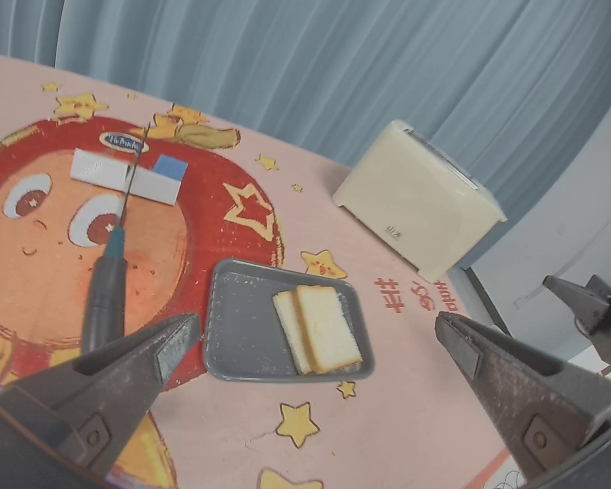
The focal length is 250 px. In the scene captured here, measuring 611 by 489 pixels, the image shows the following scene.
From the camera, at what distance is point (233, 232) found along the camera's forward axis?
274 millimetres

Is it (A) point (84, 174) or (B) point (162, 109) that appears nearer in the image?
(A) point (84, 174)

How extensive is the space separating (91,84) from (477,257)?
2899 millimetres

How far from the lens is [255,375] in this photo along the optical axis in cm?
18.8

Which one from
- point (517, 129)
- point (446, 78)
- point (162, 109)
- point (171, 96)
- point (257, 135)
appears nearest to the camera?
point (162, 109)

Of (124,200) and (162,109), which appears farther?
(162,109)

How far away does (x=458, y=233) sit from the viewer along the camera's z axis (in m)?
0.337

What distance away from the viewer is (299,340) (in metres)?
0.215

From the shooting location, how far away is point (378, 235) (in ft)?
1.304

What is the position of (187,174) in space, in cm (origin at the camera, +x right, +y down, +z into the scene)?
(-14.9, -8.3, 29.0)

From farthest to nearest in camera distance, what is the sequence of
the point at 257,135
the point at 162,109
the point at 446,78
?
1. the point at 446,78
2. the point at 257,135
3. the point at 162,109

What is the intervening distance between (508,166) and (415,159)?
157.7 centimetres

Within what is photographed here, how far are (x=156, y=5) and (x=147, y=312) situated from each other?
964 mm

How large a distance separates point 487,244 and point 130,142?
2662 mm

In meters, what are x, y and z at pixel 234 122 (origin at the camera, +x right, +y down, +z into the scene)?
(-0.285, -0.472, 0.893)

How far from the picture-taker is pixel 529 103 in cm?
96.7

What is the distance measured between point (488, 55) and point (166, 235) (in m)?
1.385

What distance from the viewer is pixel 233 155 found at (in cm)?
36.3

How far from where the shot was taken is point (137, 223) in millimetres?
216

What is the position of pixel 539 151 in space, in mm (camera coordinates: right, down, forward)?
(1630, -567, 1243)

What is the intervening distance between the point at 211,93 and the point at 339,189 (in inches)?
28.17

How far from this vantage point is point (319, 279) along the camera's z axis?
0.911ft

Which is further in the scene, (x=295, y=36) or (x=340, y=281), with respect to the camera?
(x=295, y=36)
